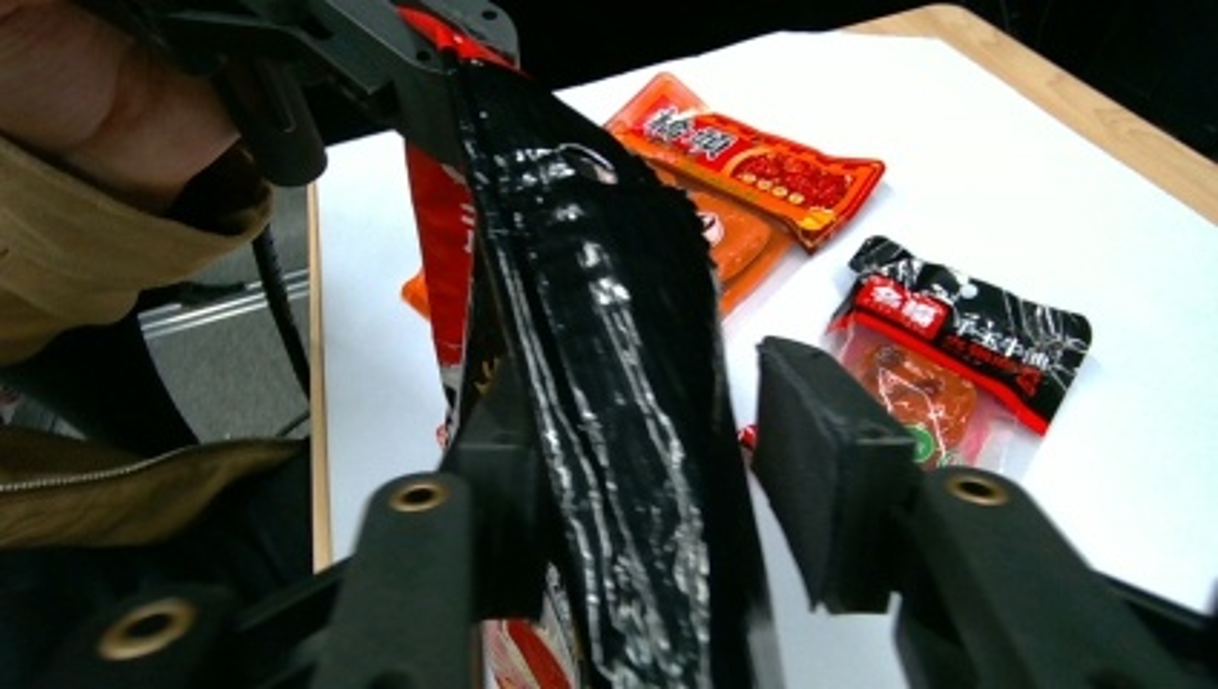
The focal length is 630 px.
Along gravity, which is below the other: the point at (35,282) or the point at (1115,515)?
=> the point at (1115,515)
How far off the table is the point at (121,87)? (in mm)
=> 183 millimetres
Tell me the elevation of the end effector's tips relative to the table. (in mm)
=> 175 millimetres
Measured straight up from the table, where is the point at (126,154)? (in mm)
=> 163 millimetres
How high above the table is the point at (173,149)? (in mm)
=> 160 millimetres
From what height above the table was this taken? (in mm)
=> 269 millimetres
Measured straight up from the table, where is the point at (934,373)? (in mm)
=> 20 millimetres
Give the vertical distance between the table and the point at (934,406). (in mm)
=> 21 millimetres
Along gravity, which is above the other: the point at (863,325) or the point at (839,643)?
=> the point at (863,325)
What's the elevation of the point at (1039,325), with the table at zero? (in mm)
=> 15 millimetres
